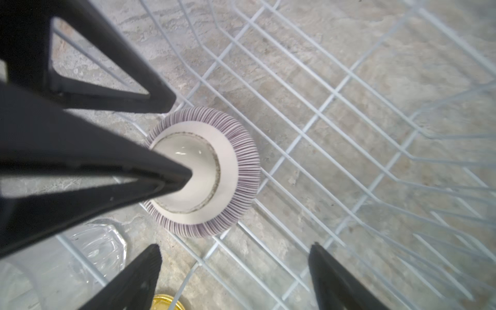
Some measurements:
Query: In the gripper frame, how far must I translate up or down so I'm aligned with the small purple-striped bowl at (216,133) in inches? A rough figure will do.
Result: 2 inches up
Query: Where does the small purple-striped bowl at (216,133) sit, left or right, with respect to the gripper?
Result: left
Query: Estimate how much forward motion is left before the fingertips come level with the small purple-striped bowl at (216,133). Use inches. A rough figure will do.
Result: around 2 inches
